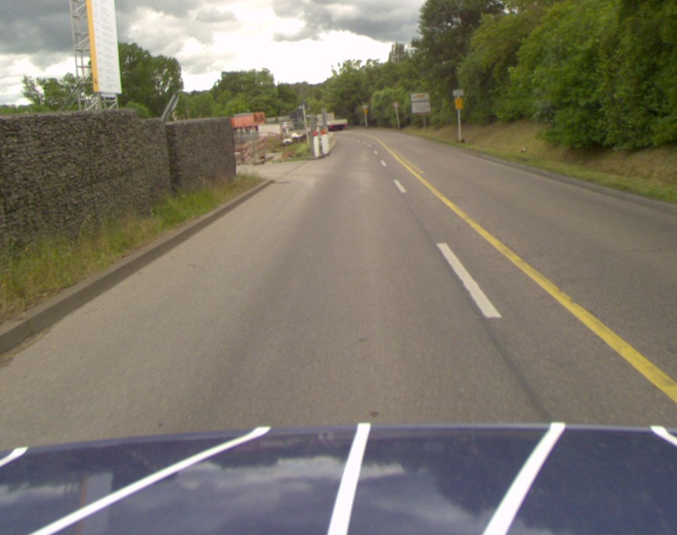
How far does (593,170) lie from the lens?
48.5 feet

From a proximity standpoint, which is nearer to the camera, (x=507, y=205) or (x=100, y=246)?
(x=100, y=246)

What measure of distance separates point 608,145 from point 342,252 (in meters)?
9.82

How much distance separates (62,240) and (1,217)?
3.92 ft

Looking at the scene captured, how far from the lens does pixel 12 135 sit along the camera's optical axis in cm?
634

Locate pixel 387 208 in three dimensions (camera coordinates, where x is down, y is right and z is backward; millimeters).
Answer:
(-1221, 1037, -11738)

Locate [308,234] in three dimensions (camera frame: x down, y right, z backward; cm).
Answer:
(-56, -45, -944)

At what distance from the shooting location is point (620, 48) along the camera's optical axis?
561 inches

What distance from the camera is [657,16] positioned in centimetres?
1127

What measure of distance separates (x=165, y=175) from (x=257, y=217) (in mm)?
2147

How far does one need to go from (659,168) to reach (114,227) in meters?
11.0

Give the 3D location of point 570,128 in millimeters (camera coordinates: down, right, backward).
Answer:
(-3663, 6288, -14718)

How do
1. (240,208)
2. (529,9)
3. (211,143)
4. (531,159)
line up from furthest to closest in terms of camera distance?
1. (529,9)
2. (531,159)
3. (211,143)
4. (240,208)

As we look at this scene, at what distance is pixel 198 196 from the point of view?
12432 millimetres

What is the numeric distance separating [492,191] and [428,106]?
4083cm

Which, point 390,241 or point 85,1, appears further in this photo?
point 85,1

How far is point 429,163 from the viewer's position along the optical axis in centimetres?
2212

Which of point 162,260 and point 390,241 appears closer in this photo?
point 162,260

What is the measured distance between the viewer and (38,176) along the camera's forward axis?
6.88 m

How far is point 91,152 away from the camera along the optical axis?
8.13 metres

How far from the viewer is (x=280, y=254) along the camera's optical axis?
319 inches

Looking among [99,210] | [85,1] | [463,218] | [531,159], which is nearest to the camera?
[99,210]

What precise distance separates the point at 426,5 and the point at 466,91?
6.59m
